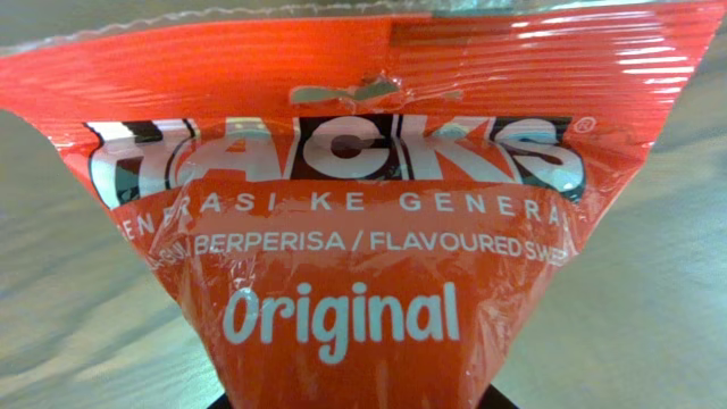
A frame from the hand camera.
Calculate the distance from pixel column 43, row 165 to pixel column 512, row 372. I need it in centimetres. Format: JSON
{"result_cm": 25.0}

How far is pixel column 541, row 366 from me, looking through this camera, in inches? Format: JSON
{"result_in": 7.2}

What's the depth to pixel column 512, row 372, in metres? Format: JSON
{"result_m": 0.183}

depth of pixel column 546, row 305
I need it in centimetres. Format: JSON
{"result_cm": 17.8}

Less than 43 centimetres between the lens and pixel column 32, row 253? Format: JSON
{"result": true}

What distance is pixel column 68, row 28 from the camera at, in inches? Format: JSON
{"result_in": 6.5}

